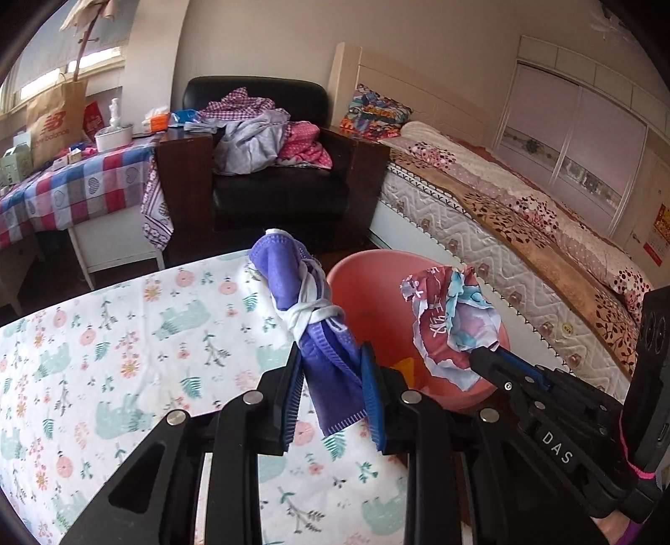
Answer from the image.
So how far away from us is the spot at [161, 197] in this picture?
664 millimetres.
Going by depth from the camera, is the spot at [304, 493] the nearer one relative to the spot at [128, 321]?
Yep.
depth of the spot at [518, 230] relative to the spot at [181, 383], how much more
534 millimetres.
